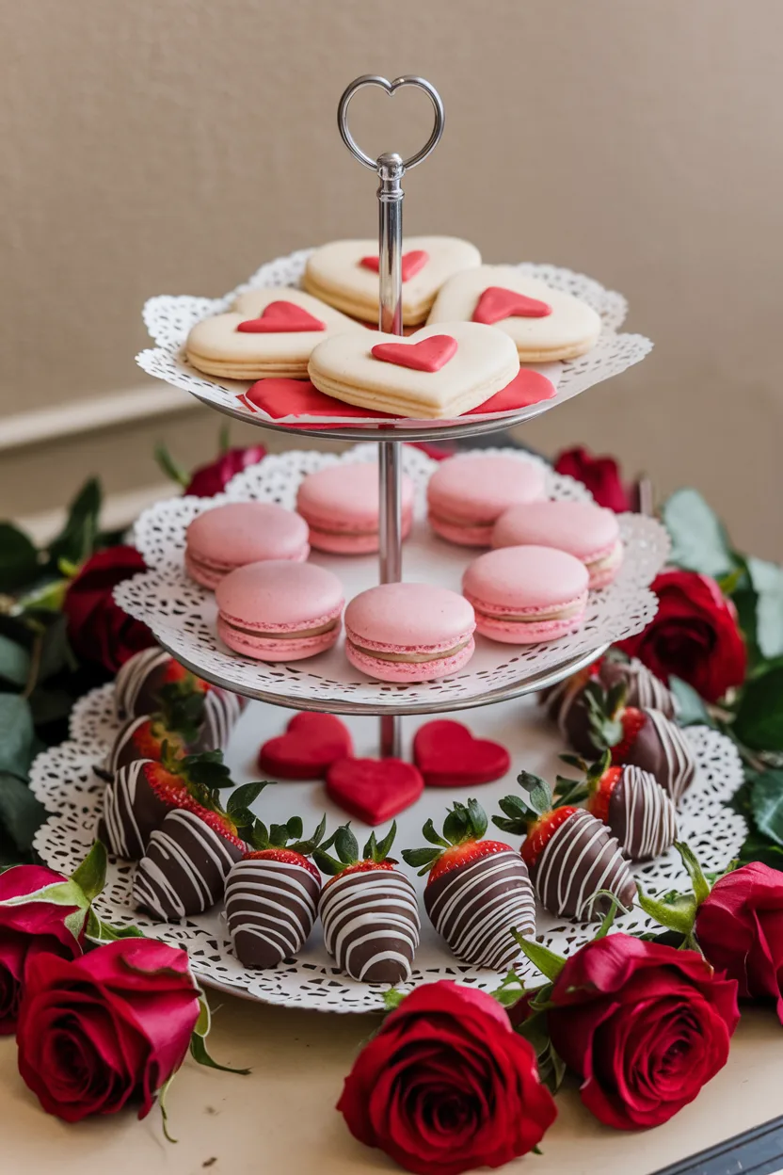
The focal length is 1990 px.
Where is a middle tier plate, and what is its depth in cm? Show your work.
Pixel: (421, 562)
Endpoints: (115, 590), (655, 609)
Apparent size = √((655 - 115)² + (609 - 590)²) = 540 px
Actual size ≈ 19.7 cm
Distance from the camera = focal length · actual size / apparent size = 1990 · 19.7 / 540 = 72.6 cm
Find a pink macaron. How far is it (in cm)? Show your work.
Pixel: (408, 633)
Endpoints: (345, 633), (472, 633)
Apparent size = 472 - 345 = 127 px
Actual size ≈ 4.4 cm
Distance from the camera = focal length · actual size / apparent size = 1990 · 4.4 / 127 = 68.9 cm
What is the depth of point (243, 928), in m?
0.669
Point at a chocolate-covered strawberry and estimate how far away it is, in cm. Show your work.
Pixel: (474, 889)
Endpoints: (449, 812), (504, 967)
Apparent size = √((504 - 449)² + (967 - 812)²) = 164 px
Actual size ≈ 5.5 cm
Distance from the camera = focal length · actual size / apparent size = 1990 · 5.5 / 164 = 66.7 cm
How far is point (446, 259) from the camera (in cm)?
73.8
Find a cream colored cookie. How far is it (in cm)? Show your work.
Pixel: (408, 383)
Endpoints: (310, 374), (517, 364)
Apparent size = √((517 - 310)² + (374 - 364)²) = 207 px
Actual size ≈ 6.7 cm
Distance from the camera = focal length · actual size / apparent size = 1990 · 6.7 / 207 = 64.4 cm
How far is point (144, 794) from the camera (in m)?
0.709
